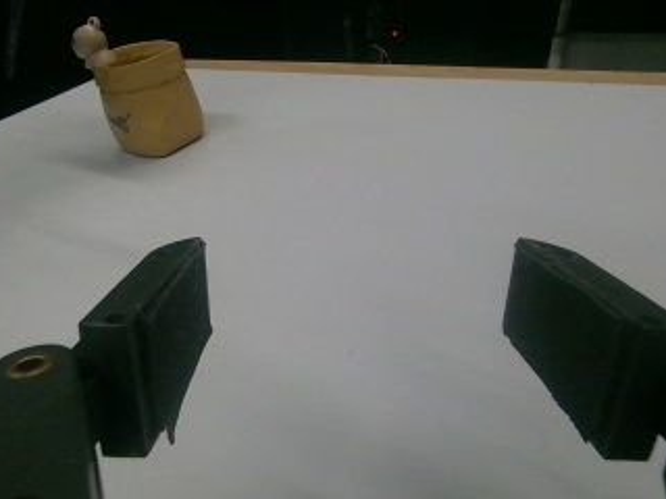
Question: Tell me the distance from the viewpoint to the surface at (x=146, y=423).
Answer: 0.069m.

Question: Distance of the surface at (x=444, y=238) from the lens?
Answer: 0.244m.

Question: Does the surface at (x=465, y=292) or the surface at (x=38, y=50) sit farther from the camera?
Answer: The surface at (x=38, y=50).

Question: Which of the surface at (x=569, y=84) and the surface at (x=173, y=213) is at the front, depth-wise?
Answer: The surface at (x=173, y=213).

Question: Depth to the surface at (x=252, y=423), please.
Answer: 0.171m.

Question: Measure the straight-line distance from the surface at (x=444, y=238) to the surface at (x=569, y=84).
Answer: 0.232m.

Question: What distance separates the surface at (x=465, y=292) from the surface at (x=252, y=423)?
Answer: 0.110m.

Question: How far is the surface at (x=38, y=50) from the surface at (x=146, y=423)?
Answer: 0.977m.

